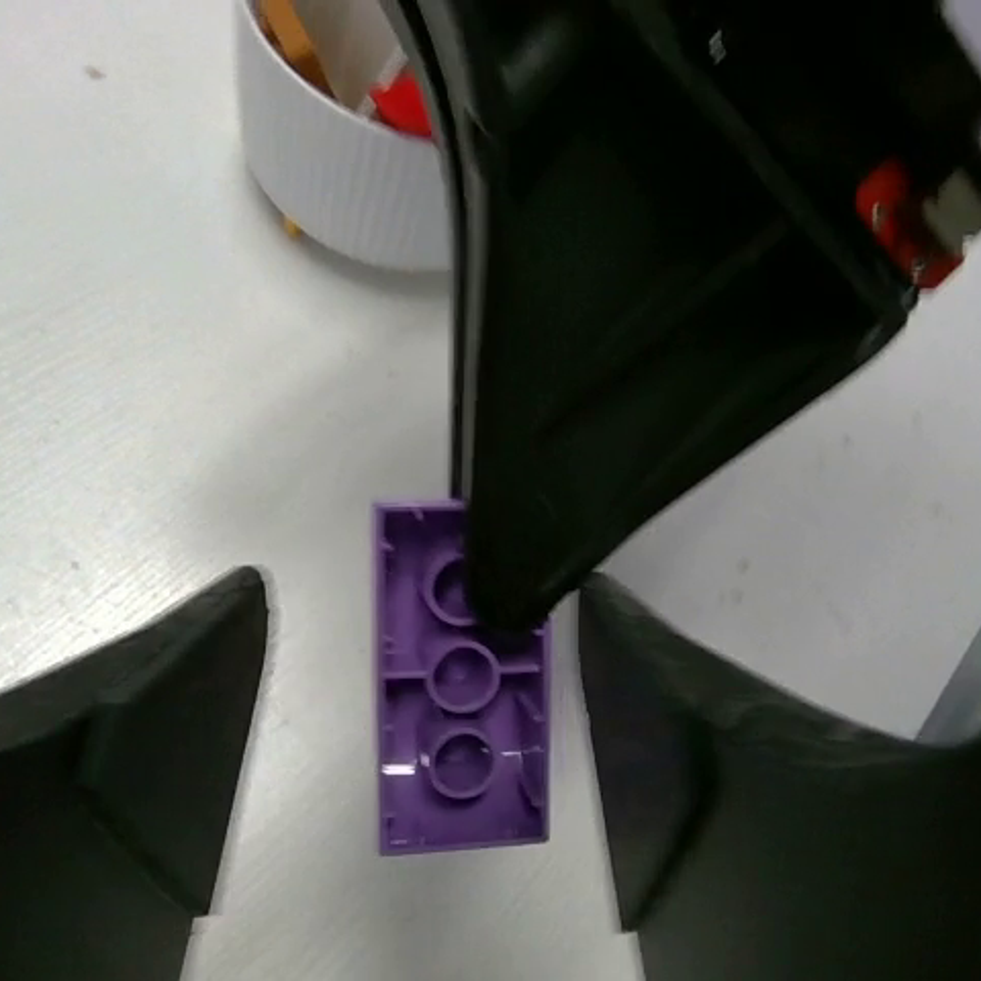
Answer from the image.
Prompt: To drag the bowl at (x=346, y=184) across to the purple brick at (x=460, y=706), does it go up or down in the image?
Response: down

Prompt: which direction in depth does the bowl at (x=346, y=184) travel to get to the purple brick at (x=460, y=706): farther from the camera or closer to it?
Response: closer

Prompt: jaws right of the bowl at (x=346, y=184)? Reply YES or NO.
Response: YES

